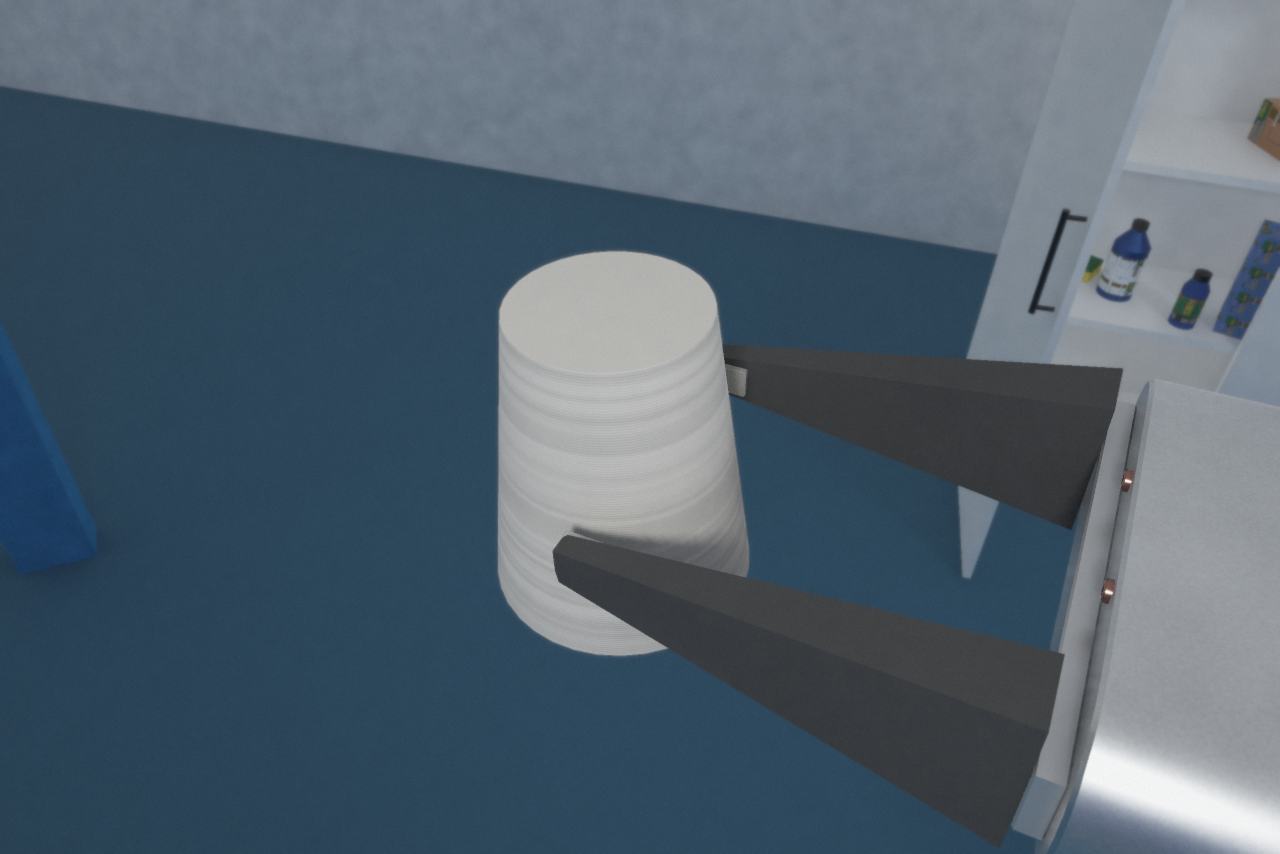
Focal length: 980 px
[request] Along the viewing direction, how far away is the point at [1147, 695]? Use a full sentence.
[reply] Measured from the camera, the point at [1147, 695] is 16.5 cm away.
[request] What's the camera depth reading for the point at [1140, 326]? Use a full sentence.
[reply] The camera's distance to the point at [1140, 326] comes out to 187.3 cm.
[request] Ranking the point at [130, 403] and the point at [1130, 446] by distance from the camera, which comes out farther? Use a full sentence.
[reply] Of the point at [130, 403] and the point at [1130, 446], the more remote from the camera is the point at [130, 403].
